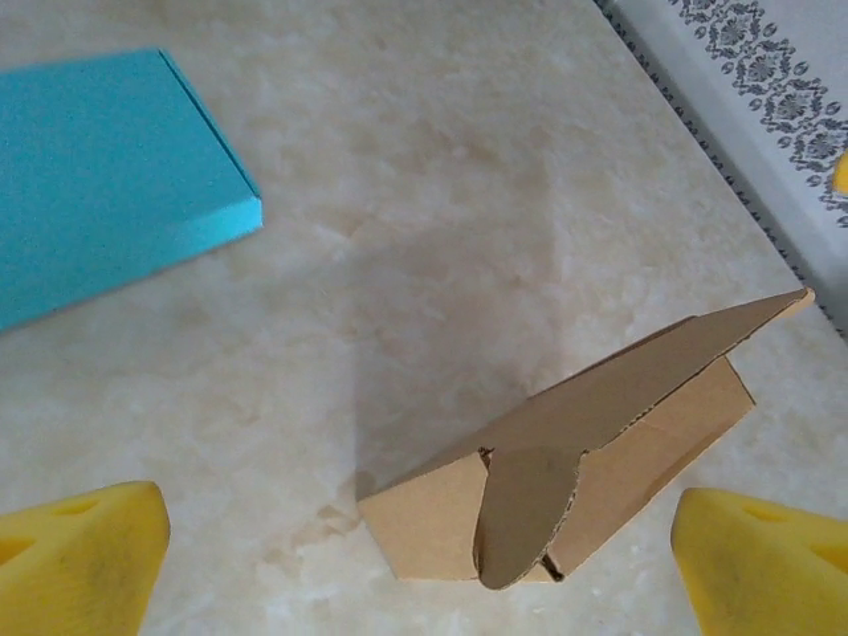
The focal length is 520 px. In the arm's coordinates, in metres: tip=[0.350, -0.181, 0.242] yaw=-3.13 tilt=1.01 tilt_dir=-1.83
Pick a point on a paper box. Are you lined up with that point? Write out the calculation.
Paper box: pixel (517, 504)
Going straight down, the gripper lands at: (256, 574)
Error right in the picture ≈ 0.053 m
Error up in the picture ≈ 0.013 m
Picture right, in the arm's axes = (cos(yaw), sin(yaw)) = (cos(-3.13), sin(-3.13)) = (-1.000, -0.012)
Picture up, in the arm's axes = (-sin(yaw), cos(yaw)) = (0.012, -1.000)
Move = error right × picture right + error up × picture up = 0.053 × (-1.000, -0.012) + 0.013 × (0.012, -1.000) = (-0.053, -0.014) m
Target = tip + move = (0.350, -0.181) + (-0.053, -0.014) = (0.297, -0.195) m
Length of the move = √((-0.053)² + (-0.014)²) = 0.055 m
Lined up (within 0.02 m)? 0.055 ≥ 0.02, so no
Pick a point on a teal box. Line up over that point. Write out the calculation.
Teal box: pixel (125, 182)
Going straight down, the gripper lands at: (256, 574)
Error right in the picture ≈ -0.109 m
Error up in the picture ≈ 0.200 m
Picture right, in the arm's axes = (cos(yaw), sin(yaw)) = (cos(-3.13), sin(-3.13)) = (-1.000, -0.012)
Picture up, in the arm's axes = (-sin(yaw), cos(yaw)) = (0.012, -1.000)
Move = error right × picture right + error up × picture up = -0.109 × (-1.000, -0.012) + 0.200 × (0.012, -1.000) = (0.111, -0.199) m
Target = tip + move = (0.350, -0.181) + (0.111, -0.199) = (0.461, -0.380) m
Length of the move = √(0.111² + (-0.199)²) = 0.228 m
Lined up to begin with (within 0.02 m)? 0.228 ≥ 0.02, so no
